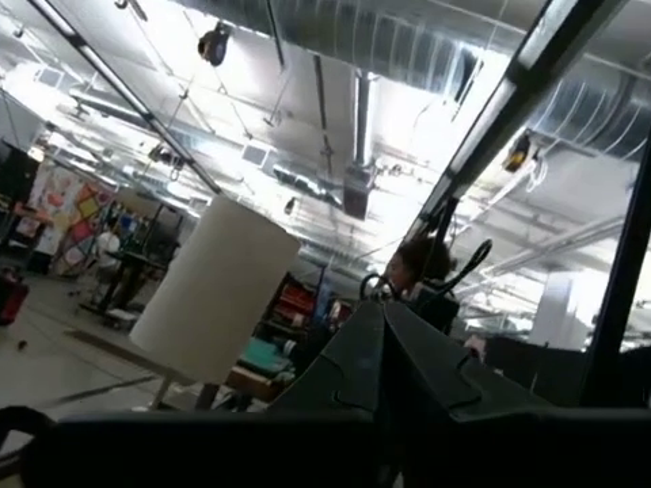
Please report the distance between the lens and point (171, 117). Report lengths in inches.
221.2
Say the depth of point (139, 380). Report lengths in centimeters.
406.3
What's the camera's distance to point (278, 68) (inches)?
157.3
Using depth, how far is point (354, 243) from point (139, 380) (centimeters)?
306.1
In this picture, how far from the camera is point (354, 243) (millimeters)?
5899
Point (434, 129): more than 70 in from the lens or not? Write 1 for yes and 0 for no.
1
